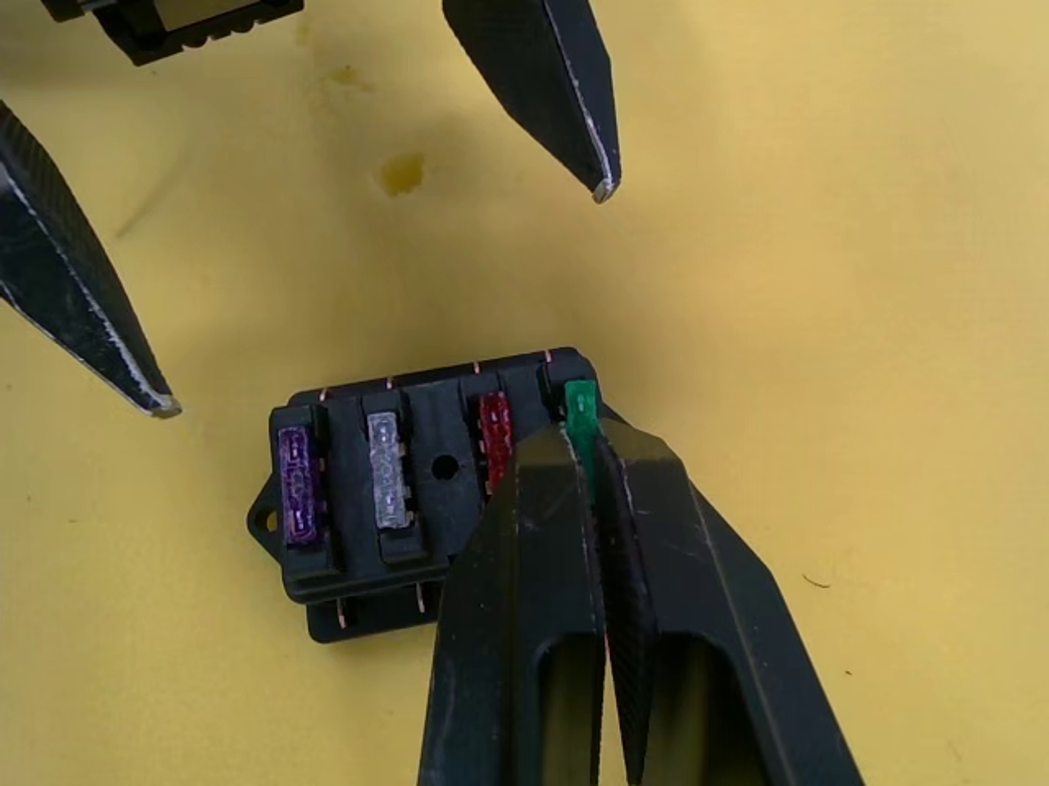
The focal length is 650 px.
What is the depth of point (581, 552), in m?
0.066
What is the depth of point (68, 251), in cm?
8.0
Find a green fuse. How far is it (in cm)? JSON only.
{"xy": [581, 393], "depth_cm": 11.1}
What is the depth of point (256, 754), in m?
0.119
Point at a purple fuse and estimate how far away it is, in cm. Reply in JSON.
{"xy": [300, 474], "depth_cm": 11.5}
